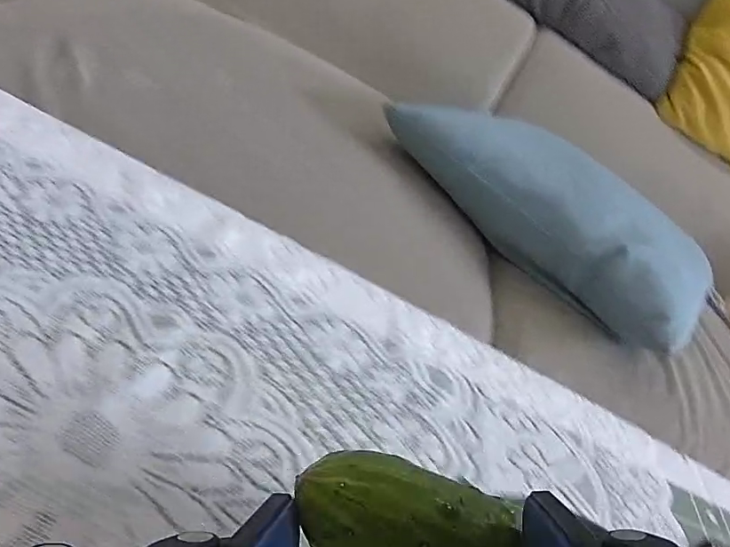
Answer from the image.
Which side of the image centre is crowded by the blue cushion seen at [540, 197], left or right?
right
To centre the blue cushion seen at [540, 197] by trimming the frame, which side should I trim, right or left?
left
